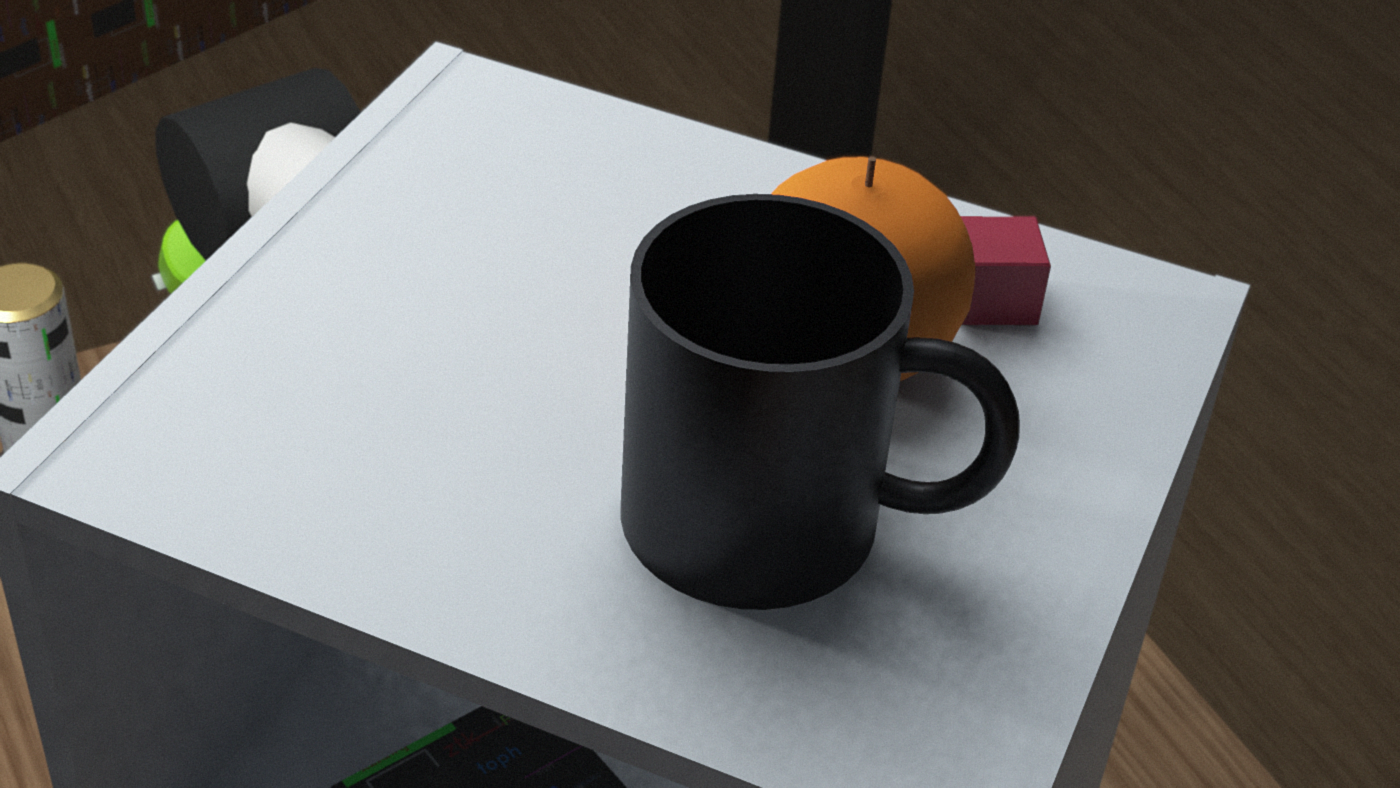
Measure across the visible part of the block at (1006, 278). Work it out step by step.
Real size ≈ 3.8 cm
Edges: (1006, 216), (1006, 324)
Size in pixels = 324 - 216 = 108 px
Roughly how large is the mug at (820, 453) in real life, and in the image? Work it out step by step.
Real size ≈ 11.7 cm
Edges: (814, 599), (831, 206)
Size in pixels = √((831 - 814)² + (599 - 206)²) = 393 px
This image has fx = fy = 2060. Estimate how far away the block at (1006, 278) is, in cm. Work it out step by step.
Distance = focal length × real size / size in pixels = 2060 × 3.8 / 108 = 72.5 cm
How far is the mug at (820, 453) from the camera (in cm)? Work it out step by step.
Distance = focal length × real size / size in pixels = 2060 × 11.7 / 393 = 61.3 cm
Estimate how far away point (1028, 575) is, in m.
0.630
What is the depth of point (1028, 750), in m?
0.578
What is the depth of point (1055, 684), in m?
0.597
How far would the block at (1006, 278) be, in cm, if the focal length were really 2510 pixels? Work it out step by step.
Distance = focal length × real size / size in pixels = 2510 × 3.8 / 108 = 88.3 cm
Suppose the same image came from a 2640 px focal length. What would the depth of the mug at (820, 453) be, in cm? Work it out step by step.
Distance = focal length × real size / size in pixels = 2640 × 11.7 / 393 = 78.6 cm
